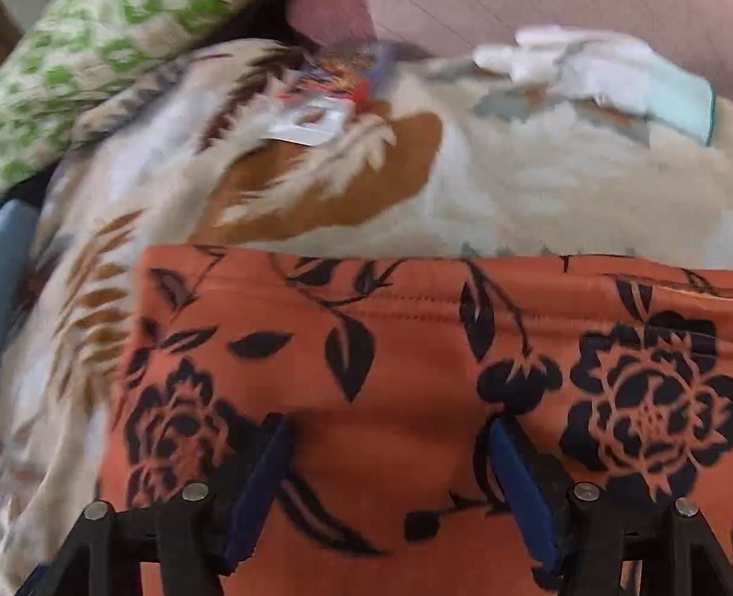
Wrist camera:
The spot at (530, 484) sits 6.9 cm from the camera.
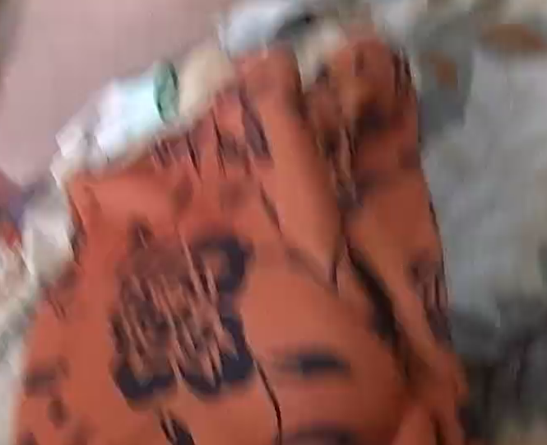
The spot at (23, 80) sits 49.6 cm from the camera.
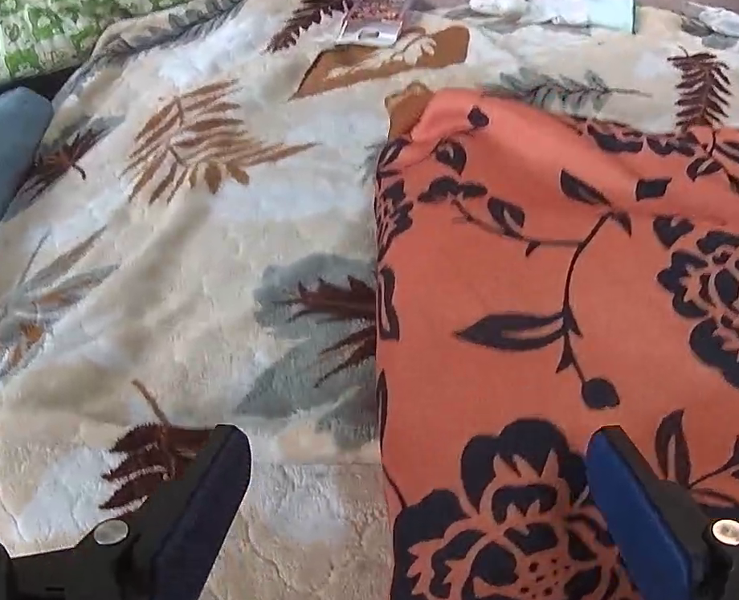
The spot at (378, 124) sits 32.0 cm from the camera.
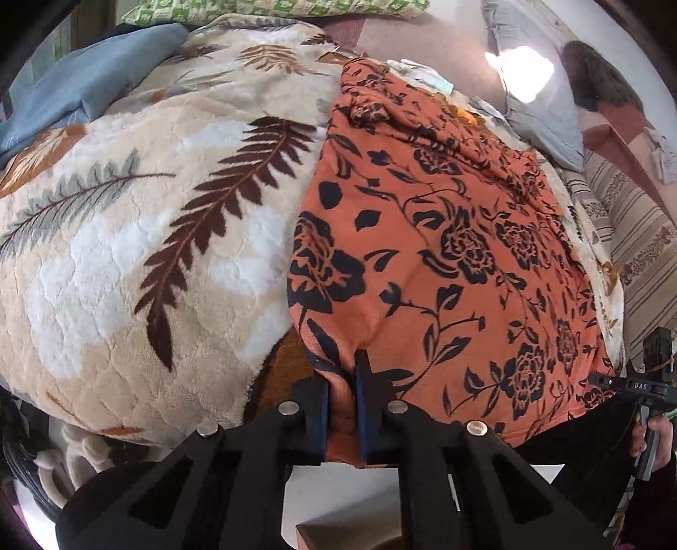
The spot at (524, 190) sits 28.6 cm from the camera.
